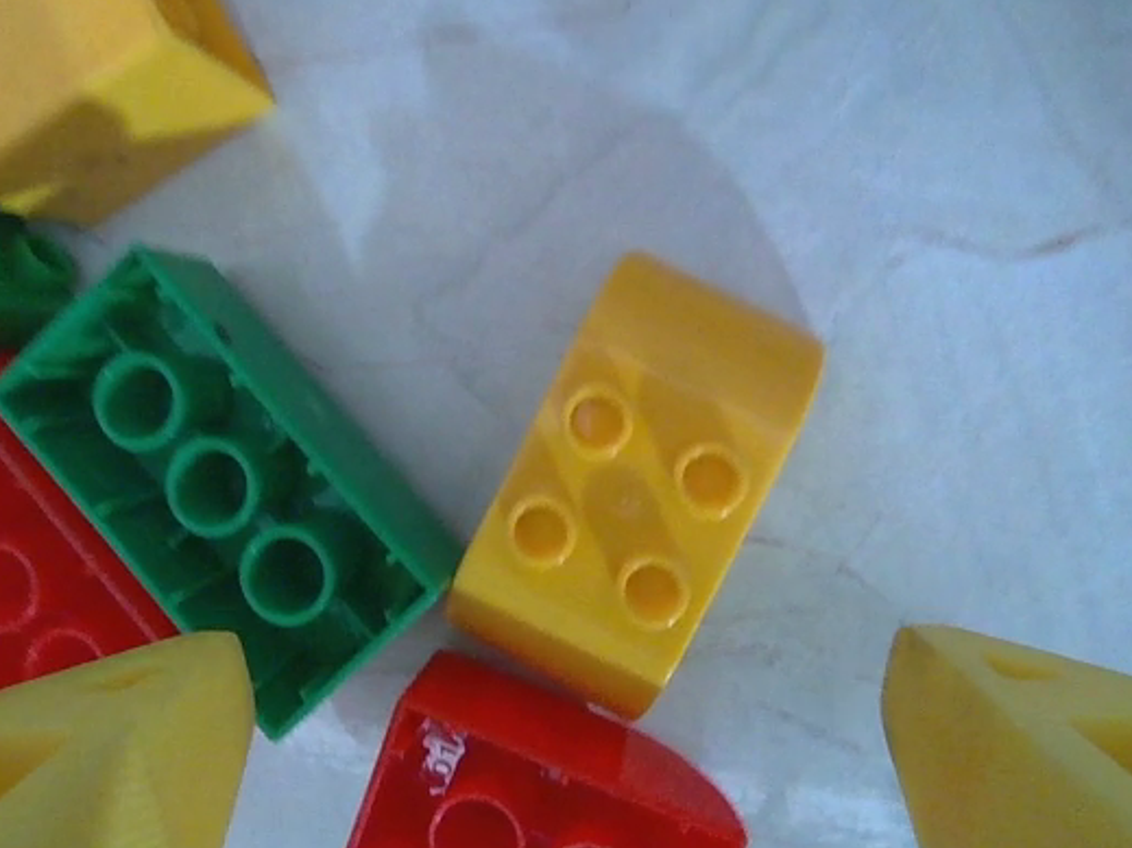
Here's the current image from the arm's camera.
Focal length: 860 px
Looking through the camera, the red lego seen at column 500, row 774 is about 11.4 cm away.
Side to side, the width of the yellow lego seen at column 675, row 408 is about 3.0 cm.
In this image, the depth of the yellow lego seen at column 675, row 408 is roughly 11.0 cm.
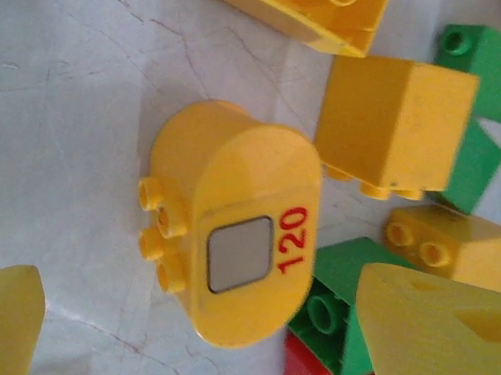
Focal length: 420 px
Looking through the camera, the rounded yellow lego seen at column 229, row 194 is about 9.9 cm away.
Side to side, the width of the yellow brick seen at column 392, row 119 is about 4.4 cm.
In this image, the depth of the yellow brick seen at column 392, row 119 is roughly 12.0 cm.
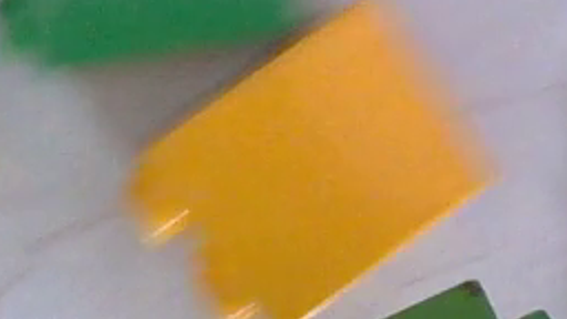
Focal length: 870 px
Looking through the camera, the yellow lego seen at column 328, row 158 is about 11.7 cm away.
